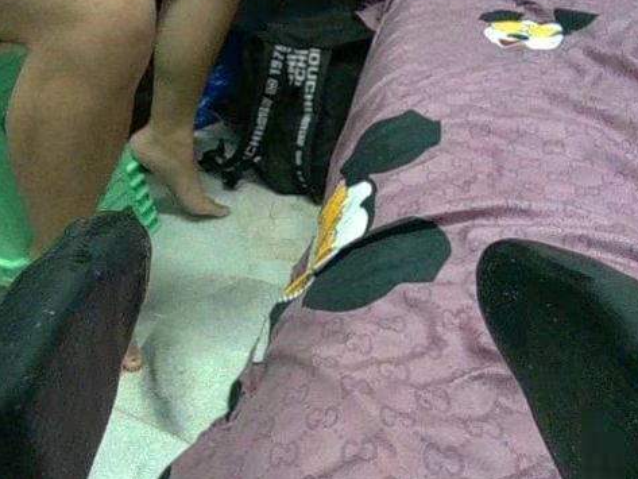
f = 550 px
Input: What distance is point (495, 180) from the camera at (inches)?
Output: 15 inches
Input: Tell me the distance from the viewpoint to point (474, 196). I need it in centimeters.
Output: 37 centimeters
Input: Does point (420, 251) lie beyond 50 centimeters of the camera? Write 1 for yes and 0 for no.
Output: 0
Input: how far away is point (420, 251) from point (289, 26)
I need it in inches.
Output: 31 inches
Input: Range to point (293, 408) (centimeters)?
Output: 26 centimeters
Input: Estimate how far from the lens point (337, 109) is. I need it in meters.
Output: 1.02 meters
